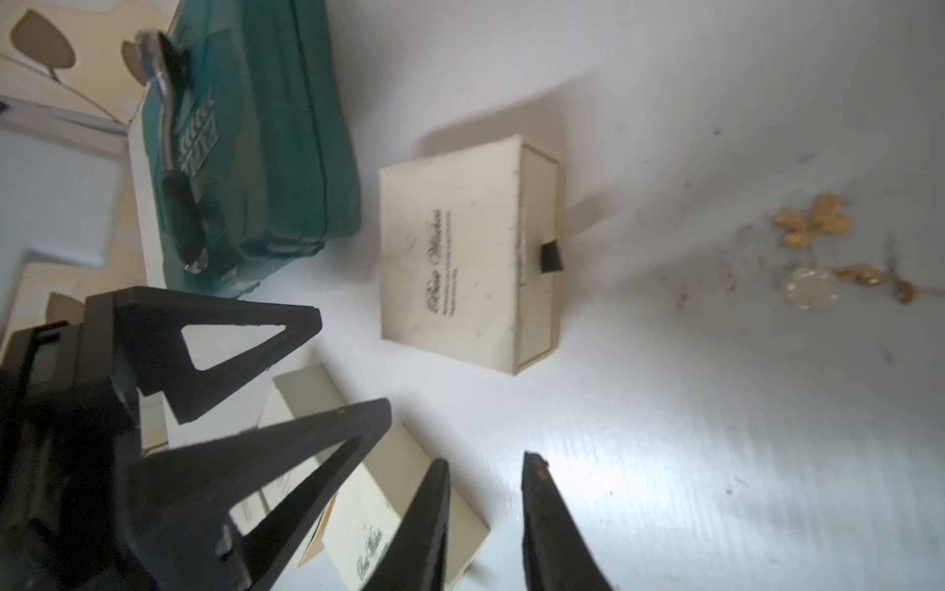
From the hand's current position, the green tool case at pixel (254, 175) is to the left.
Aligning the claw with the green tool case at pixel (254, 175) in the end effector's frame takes 12.5 cm to the left and 6.0 cm up.
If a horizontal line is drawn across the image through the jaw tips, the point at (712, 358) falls above it.
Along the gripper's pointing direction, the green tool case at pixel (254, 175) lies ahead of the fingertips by 12.9 cm.
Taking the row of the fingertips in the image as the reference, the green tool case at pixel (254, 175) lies above it.
